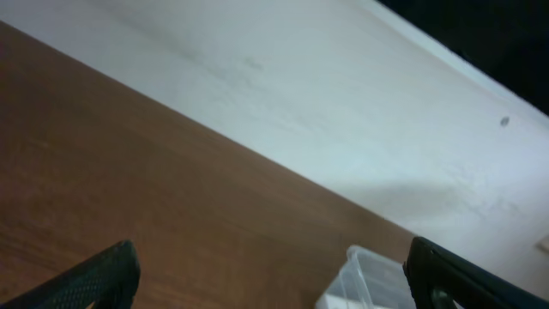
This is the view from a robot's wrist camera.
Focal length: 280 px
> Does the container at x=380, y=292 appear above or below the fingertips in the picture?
below
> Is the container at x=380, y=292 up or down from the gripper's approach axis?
down
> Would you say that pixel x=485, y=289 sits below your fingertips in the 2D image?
yes
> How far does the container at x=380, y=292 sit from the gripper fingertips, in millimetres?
approx 332 millimetres
